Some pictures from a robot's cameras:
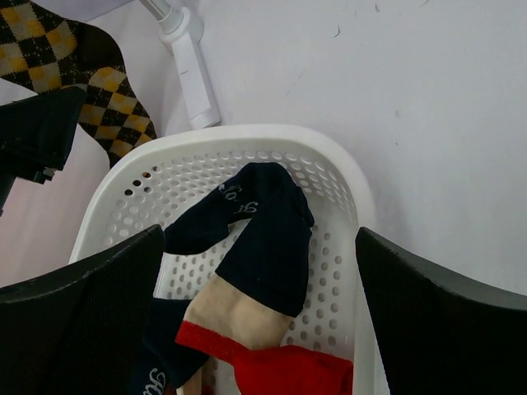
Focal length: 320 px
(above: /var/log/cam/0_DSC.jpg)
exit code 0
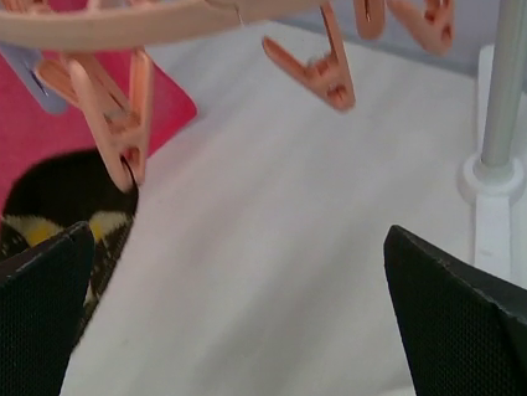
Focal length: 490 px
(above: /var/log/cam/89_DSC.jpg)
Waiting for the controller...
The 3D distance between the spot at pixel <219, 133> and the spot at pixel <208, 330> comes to 26.4 centimeters.
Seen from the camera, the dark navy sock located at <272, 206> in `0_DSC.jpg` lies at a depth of 21.7 centimeters.
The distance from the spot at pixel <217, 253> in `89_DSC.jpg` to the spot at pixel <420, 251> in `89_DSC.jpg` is 42.0 centimeters.
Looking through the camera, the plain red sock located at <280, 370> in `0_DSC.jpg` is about 19.1 centimeters away.
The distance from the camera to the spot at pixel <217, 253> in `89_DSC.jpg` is 53.0 centimeters.
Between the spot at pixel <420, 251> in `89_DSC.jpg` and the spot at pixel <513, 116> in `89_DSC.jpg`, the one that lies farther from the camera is the spot at pixel <513, 116> in `89_DSC.jpg`.
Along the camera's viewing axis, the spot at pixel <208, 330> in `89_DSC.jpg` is 48.2 centimeters out.
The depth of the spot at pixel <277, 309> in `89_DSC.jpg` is 47.7 centimeters.
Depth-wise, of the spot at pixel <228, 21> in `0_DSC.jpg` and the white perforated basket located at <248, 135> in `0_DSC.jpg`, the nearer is the white perforated basket located at <248, 135> in `0_DSC.jpg`.
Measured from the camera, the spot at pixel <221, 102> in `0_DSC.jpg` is 37.0 centimeters away.
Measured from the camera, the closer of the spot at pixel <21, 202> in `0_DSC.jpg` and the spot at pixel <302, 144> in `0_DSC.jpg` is the spot at pixel <302, 144> in `0_DSC.jpg`.
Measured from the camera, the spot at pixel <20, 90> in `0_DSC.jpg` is 63.8 centimeters away.
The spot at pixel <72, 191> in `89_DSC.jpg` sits 21.8 centimeters from the camera.
